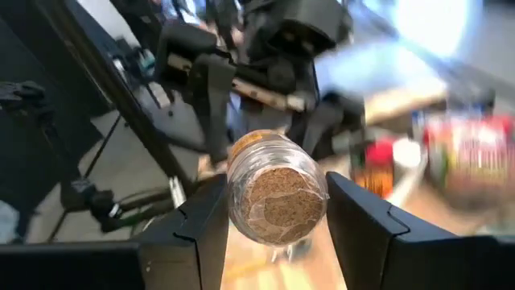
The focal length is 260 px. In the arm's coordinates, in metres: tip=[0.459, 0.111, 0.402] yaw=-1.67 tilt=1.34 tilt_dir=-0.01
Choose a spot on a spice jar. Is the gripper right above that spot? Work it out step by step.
Spice jar: at (276, 178)
Where the gripper would land: (281, 187)
Gap right in the image ≈ 0.002 m
Gap up in the image ≈ -0.012 m, after correcting for the viewing angle (in raw pixels, the point is above the landing spot)
Image right, in the arm's axes = (cos(yaw), sin(yaw)) = (cos(-1.67), sin(-1.67)) = (-0.099, -0.995)
Image up, in the arm's axes = (-sin(yaw), cos(yaw)) = (0.995, -0.099)
Move = gap right · image right + gap up · image up = 0.002 · (-0.099, -0.995) + (-0.012) · (0.995, -0.099) = (-0.012, -0.001) m
Target = tip + move = (0.459, 0.111) + (-0.012, -0.001) = (0.447, 0.110) m
Distance to move = √((-0.012)² + (-0.001)²) = 0.012 m
Lined up (within 0.02 m)? 0.012 < 0.02, so yes
